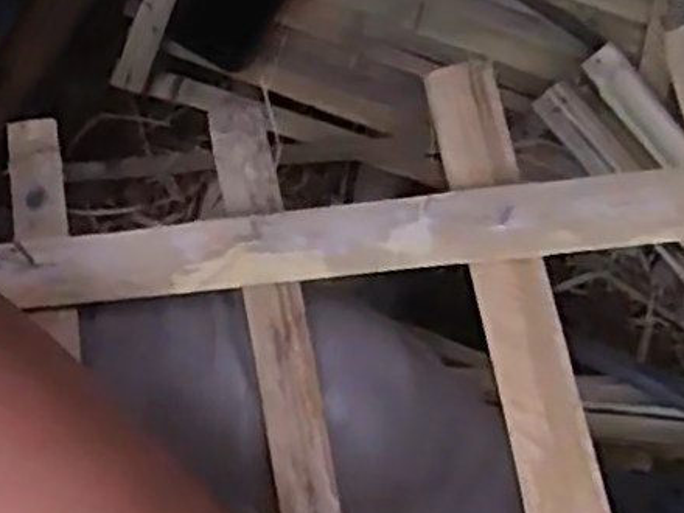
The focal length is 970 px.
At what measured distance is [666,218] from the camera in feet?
1.111

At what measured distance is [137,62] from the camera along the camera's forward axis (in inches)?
34.78

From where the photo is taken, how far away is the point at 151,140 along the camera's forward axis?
921mm

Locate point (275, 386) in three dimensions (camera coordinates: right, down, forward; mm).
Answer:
(-23, 43, 323)

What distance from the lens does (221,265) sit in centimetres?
32.8

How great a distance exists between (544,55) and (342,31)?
0.193 metres

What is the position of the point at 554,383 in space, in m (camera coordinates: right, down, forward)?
(0.066, 0.041, 0.329)

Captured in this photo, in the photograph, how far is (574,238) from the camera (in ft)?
1.110

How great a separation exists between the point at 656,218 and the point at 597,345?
0.537m

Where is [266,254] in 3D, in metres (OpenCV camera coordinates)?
(-0.027, -0.001, 0.332)

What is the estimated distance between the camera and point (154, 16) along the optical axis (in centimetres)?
89.2

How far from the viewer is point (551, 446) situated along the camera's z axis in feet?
1.063

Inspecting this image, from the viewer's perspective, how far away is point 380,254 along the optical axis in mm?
332

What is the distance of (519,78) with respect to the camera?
965 millimetres
